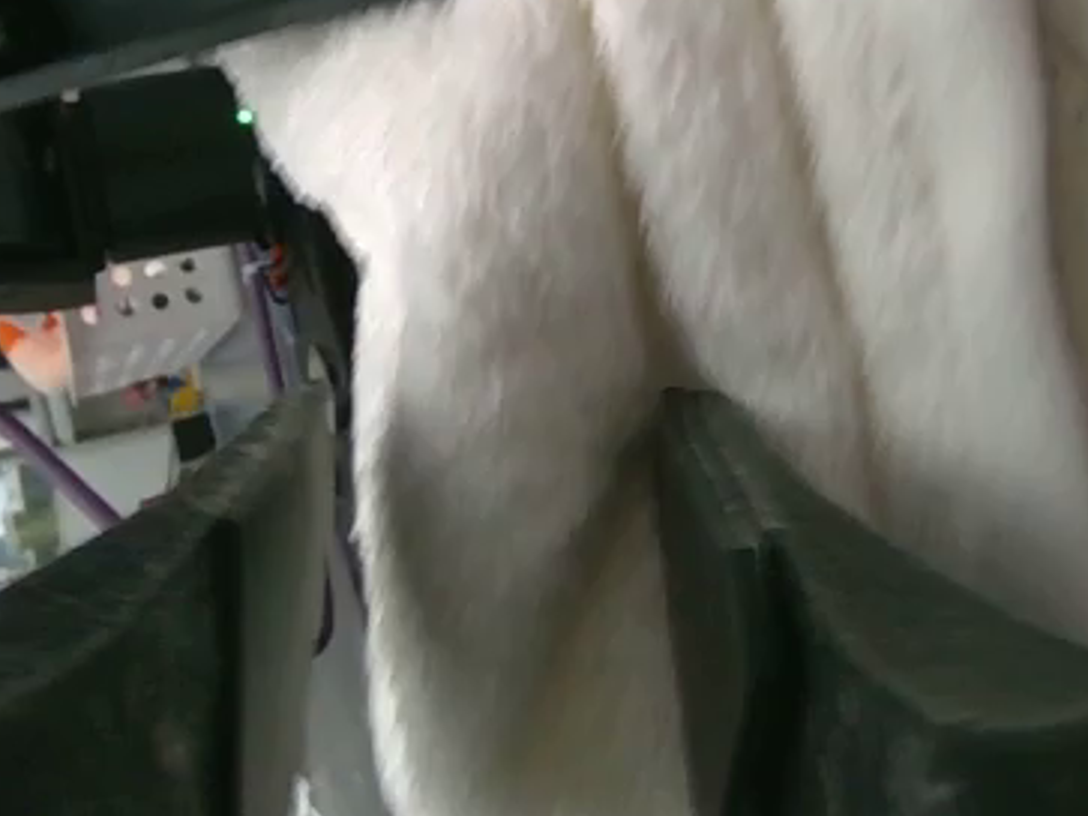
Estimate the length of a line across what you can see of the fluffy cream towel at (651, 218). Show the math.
Physical size ≈ 7.2 cm
Edge pixels: (361, 256), (1041, 168)
Apparent size = √((1041 − 361)² + (256 − 168)²) = 686 px
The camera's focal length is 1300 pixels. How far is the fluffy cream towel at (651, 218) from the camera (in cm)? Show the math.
Distance from the camera = focal length × physical size / apparent size = 1300 × 7.2 / 686 = 13.6 cm
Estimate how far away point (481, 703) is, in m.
0.140
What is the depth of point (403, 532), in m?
0.139
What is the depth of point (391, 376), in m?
0.138
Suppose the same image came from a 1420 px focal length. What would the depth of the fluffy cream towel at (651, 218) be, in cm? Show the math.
Distance from the camera = focal length × physical size / apparent size = 1420 × 7.2 / 686 = 14.9 cm
